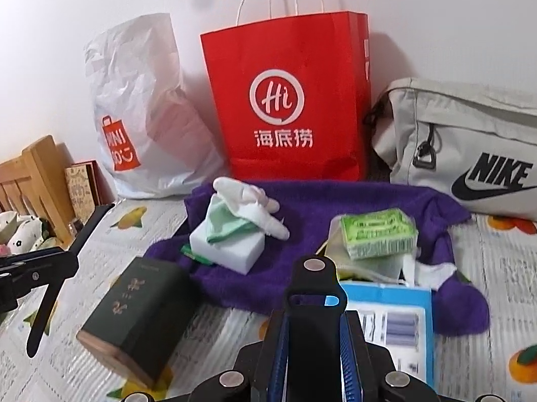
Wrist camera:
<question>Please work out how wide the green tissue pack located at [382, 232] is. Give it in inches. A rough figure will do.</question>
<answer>approximately 3in</answer>
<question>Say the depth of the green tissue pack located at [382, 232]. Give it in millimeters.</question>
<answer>approximately 308mm</answer>
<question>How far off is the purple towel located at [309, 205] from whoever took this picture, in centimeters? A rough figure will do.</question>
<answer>approximately 45cm</answer>
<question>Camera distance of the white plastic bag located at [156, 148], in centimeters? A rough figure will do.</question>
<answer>approximately 43cm</answer>
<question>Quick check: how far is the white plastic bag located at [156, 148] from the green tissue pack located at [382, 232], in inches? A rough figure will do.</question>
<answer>approximately 15in</answer>
